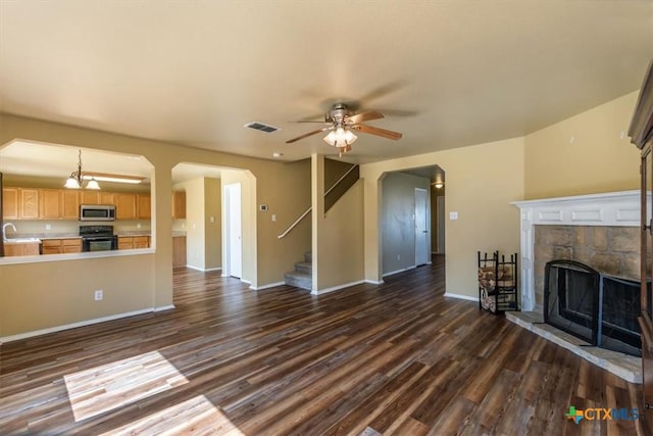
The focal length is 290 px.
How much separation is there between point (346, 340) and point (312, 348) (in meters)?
0.41

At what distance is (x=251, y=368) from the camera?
259cm

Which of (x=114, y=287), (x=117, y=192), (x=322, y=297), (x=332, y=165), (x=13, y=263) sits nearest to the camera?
(x=13, y=263)

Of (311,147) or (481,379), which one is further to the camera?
(311,147)

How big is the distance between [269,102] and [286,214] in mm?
3294

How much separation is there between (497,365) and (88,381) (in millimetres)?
3454

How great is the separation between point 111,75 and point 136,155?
198 centimetres

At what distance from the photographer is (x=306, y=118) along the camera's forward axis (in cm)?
331

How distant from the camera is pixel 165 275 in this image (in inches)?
170

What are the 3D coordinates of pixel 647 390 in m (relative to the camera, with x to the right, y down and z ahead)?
(1.68, 0.90, 1.54)

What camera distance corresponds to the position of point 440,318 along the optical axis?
3857 millimetres

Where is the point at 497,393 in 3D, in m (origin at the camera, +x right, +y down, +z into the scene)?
(1.27, 1.30, 2.18)

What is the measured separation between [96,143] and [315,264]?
351 cm

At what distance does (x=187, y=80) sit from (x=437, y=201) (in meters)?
9.46

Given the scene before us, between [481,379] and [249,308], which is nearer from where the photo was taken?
[481,379]

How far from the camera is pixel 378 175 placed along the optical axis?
582cm

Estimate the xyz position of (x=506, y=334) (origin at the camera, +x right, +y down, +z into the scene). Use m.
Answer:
(2.01, 1.30, 3.28)

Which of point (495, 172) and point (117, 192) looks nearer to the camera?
point (495, 172)

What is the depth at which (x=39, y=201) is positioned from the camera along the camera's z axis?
6387 millimetres

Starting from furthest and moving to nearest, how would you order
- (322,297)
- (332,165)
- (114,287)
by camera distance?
(332,165) > (322,297) > (114,287)

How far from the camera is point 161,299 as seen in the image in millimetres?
4266

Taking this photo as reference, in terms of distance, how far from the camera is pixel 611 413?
1951 millimetres

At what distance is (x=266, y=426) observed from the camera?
1860 millimetres
